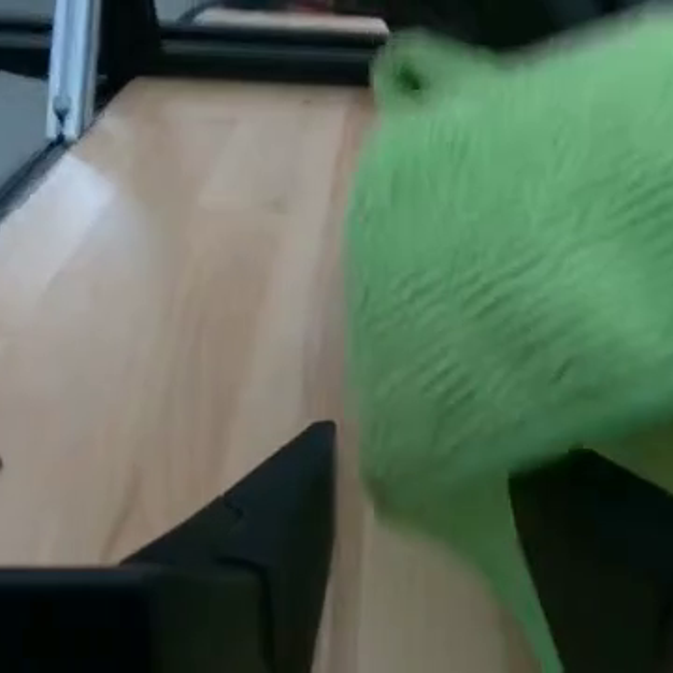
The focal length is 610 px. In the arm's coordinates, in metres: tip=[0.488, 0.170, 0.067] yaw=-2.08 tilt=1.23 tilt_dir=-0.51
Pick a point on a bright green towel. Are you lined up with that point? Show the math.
Bright green towel: pixel (651, 221)
Where the gripper would land, going straight down: (421, 442)
Error right in the image: about 0.029 m
Error up in the image: about 0.002 m
Image right, in the arm's axes = (cos(yaw), sin(yaw)) = (cos(-2.08), sin(-2.08)) = (-0.487, -0.873)
Image up, in the arm's axes = (-sin(yaw), cos(yaw)) = (0.873, -0.487)
Move = error right * image right + error up * image up = 0.029 * (-0.487, -0.873) + 0.002 * (0.873, -0.487) = (-0.012, -0.026) m
Target = tip + move = (0.488, 0.170) + (-0.012, -0.026) = (0.476, 0.144) m
Length of the move = sqrt((-0.012)^2 + (-0.026)^2) = 0.029 m
Lined up (within 0.02 m)? 0.029 >= 0.02, so no
